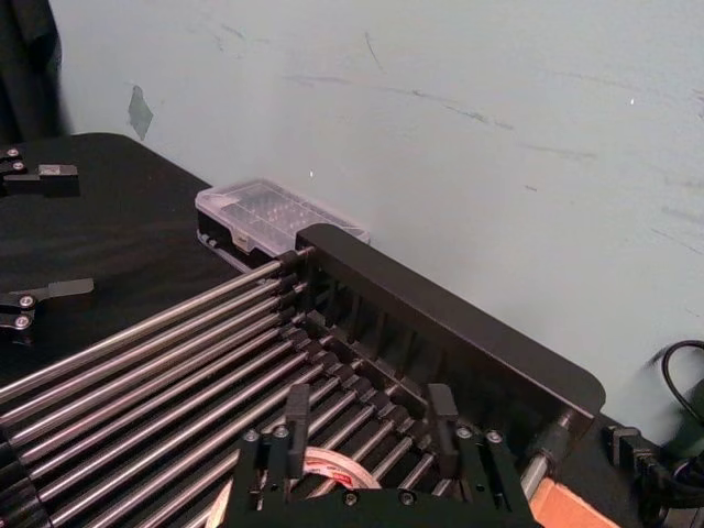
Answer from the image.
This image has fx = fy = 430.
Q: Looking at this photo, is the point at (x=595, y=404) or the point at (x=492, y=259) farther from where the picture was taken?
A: the point at (x=492, y=259)
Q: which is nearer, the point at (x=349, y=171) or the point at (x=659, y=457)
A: the point at (x=659, y=457)
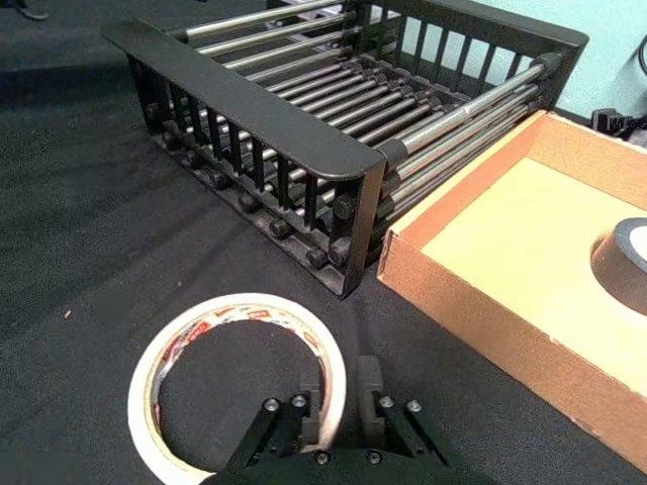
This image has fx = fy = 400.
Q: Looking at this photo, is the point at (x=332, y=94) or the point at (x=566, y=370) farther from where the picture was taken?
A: the point at (x=332, y=94)
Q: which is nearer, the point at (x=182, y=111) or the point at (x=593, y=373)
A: the point at (x=593, y=373)
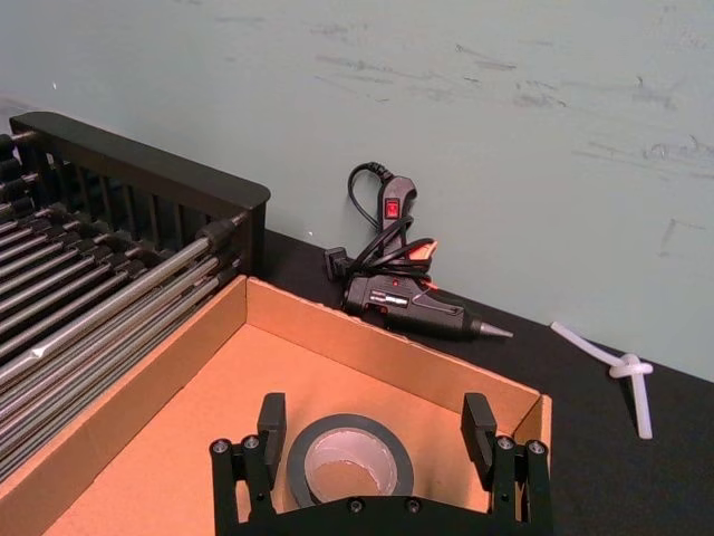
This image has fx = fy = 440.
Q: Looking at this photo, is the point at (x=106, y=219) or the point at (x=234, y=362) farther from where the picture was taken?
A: the point at (x=106, y=219)
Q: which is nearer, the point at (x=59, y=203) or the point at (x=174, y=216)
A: the point at (x=174, y=216)
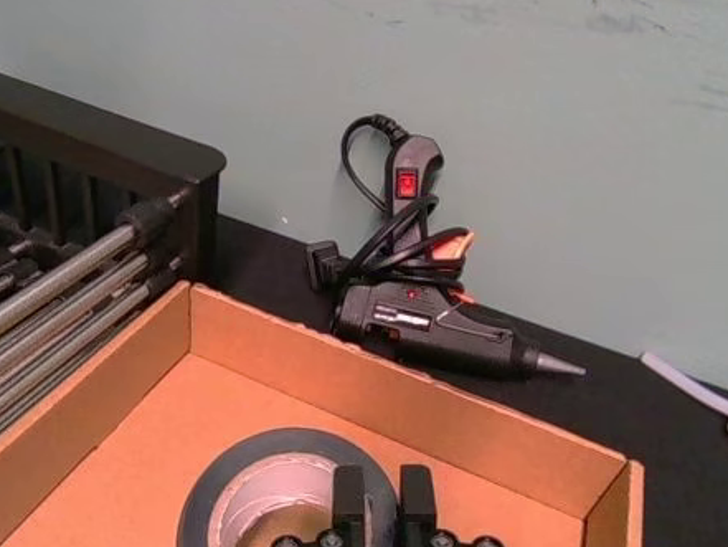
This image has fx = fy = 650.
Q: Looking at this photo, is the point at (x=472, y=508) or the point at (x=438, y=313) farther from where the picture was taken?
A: the point at (x=438, y=313)
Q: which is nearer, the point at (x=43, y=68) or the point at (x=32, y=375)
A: the point at (x=32, y=375)
